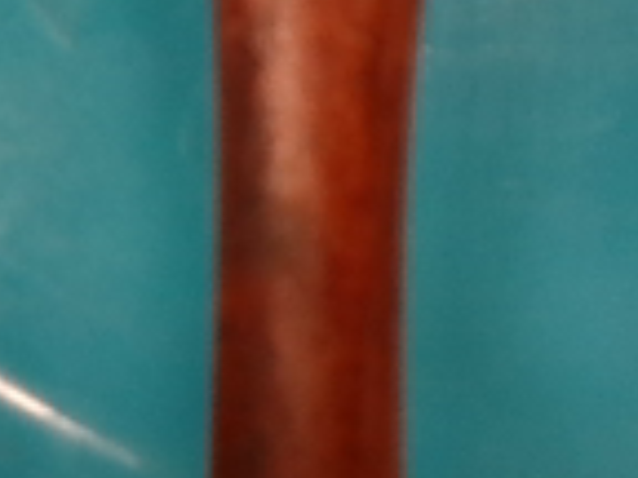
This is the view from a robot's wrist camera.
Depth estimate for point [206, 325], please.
0.095m, roughly.

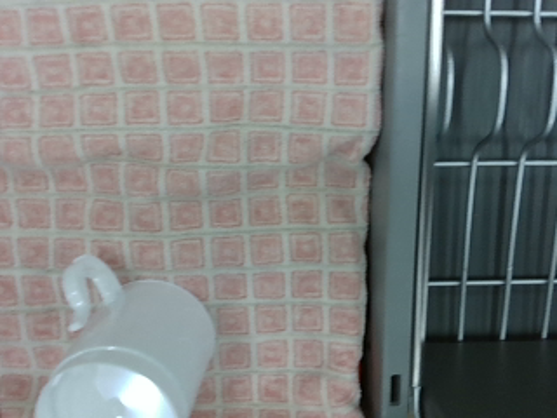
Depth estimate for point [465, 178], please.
0.367m, roughly.

